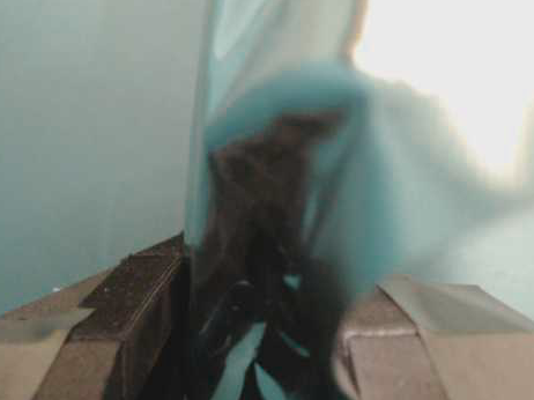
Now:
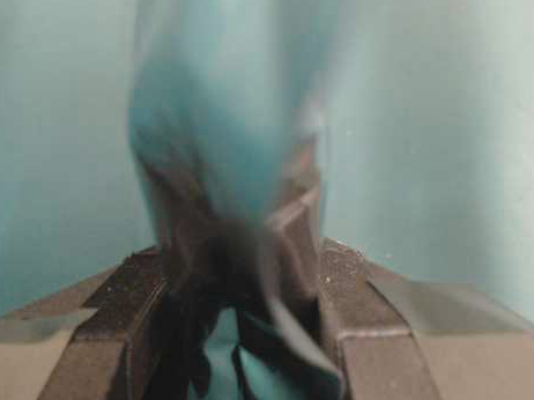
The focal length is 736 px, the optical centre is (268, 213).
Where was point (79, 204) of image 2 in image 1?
[84, 204]
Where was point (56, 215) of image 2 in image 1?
[59, 212]
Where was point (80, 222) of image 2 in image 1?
[83, 222]
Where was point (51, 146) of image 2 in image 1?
[61, 143]
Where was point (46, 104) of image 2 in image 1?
[60, 102]
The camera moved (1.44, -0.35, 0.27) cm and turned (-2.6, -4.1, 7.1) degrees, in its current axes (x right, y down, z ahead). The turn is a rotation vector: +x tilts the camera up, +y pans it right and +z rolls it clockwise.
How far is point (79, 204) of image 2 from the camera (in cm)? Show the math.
In image 1: (84, 204)
Lens distortion: small
Corrected for the turn = (84, 204) rotated by (2.6, 4.1, -7.1) degrees = (137, 190)
Shift in x = 137 - 79 = 58 px
Pixels from centre = 137 - 268 = -131 px
Depth = (focal length * move right - pixels from centre * move ahead) / shift = (736 * 1.44 - (-131) * 0.27) / 58 = (1059.84 - (-35.37)) / 58 = 1095.21 / 58 = 18.9 cm
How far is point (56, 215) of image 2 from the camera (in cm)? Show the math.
In image 1: (59, 212)
Lens distortion: small
Corrected for the turn = (59, 212) rotated by (2.6, 4.1, -7.1) degrees = (114, 201)
Shift in x = 114 - 56 = 58 px
Pixels from centre = 114 - 268 = -154 px
Depth = (focal length * move right - pixels from centre * move ahead) / shift = (736 * 1.44 - (-154) * 0.27) / 58 = (1059.84 - (-41.58)) / 58 = 1101.42 / 58 = 19.0 cm
